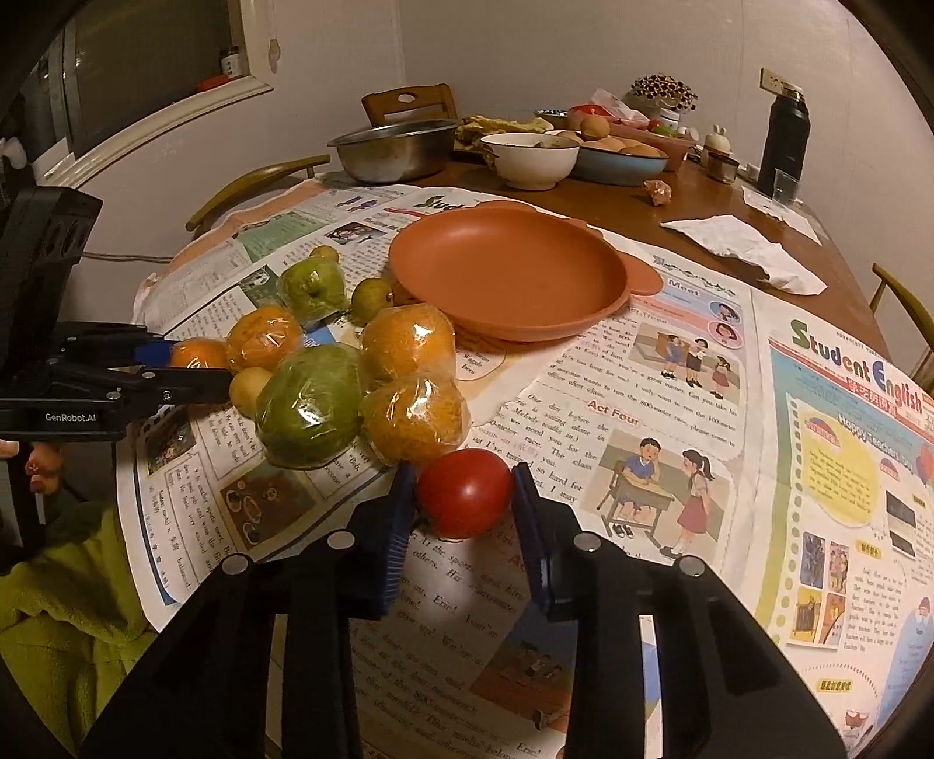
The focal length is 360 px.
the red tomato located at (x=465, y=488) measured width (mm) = 30
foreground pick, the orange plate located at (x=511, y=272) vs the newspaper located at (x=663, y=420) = newspaper
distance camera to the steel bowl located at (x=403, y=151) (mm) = 364
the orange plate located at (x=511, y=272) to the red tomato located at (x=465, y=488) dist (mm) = 163
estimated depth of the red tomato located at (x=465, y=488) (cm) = 10.5
